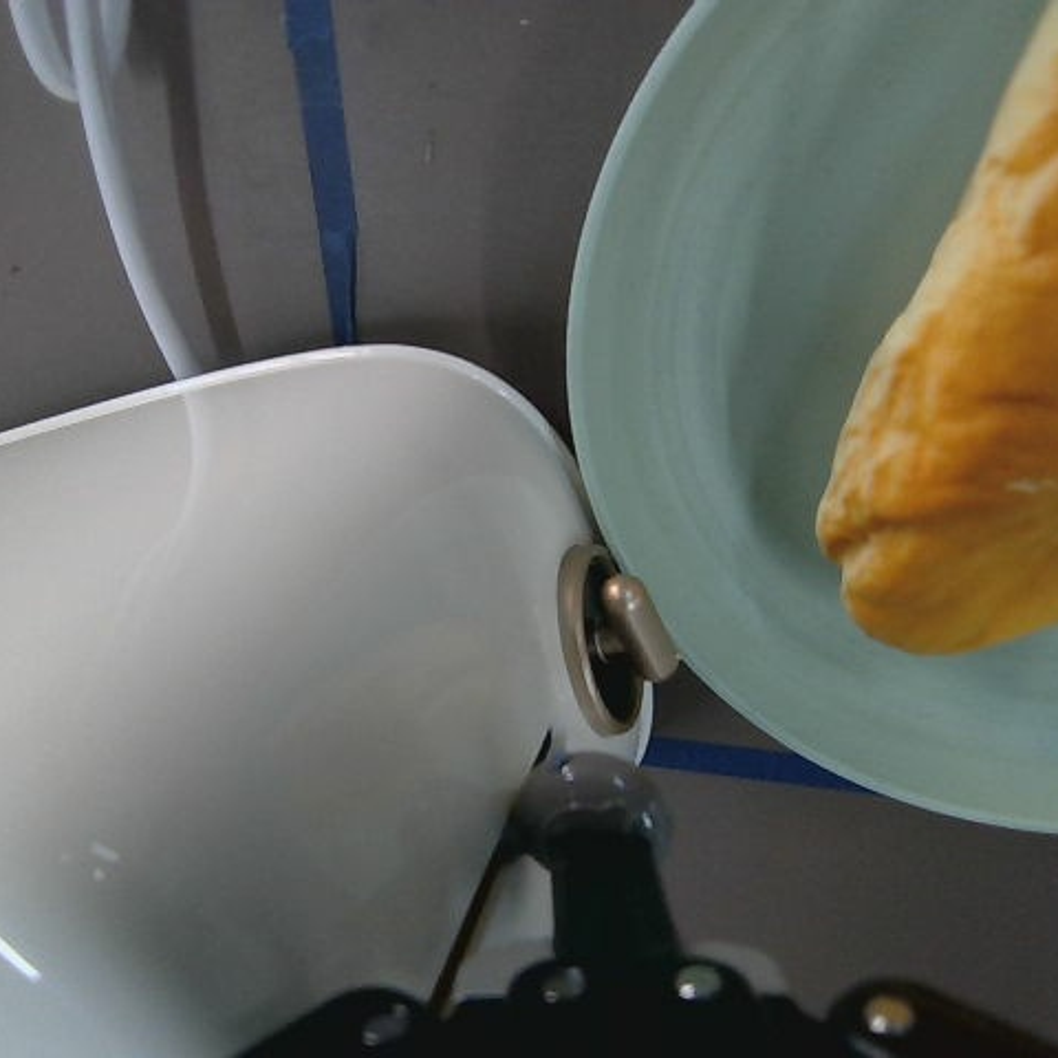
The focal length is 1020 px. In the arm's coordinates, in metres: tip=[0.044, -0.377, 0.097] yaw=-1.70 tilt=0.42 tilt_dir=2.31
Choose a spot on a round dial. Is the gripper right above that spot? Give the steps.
Round dial: at (611, 642)
Going straight down, the gripper lands at: (675, 659)
Gap right in the image ~ -0.010 m
Gap up in the image ~ 0.016 m
Image right, in the arm's axes = (cos(yaw), sin(yaw)) = (cos(-1.70), sin(-1.70)) = (-0.129, -0.992)
Image up, in the arm's axes = (-sin(yaw), cos(yaw)) = (0.992, -0.129)
Move = gap right * image right + gap up * image up = -0.010 * (-0.129, -0.992) + 0.016 * (0.992, -0.129) = (0.017, 0.008) m
Goal = tip + move = (0.044, -0.377) + (0.017, 0.008) = (0.061, -0.369) m
Length of the move = sqrt(0.017**2 + 0.008**2) = 0.019 m
Lined up (within 0.02 m)? 0.019 < 0.02, so yes
